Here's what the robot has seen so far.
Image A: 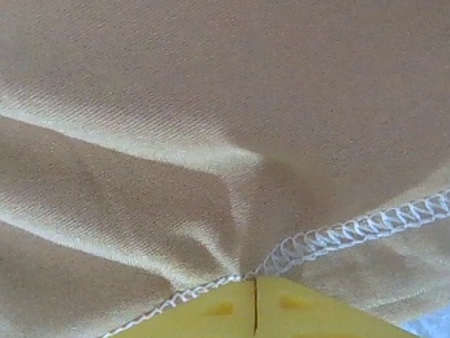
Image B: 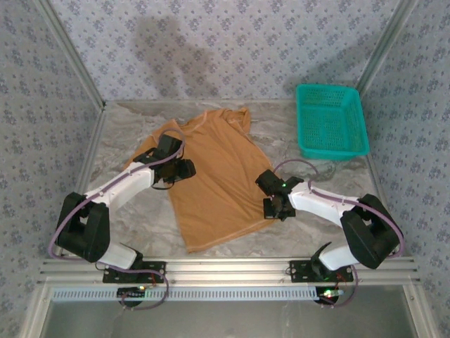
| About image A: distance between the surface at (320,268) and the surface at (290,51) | 4 cm. |
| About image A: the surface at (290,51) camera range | 9 cm. |
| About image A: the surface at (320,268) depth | 10 cm. |
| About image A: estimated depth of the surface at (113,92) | 9 cm. |
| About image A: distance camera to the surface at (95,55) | 9 cm. |
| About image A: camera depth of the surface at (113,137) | 9 cm. |
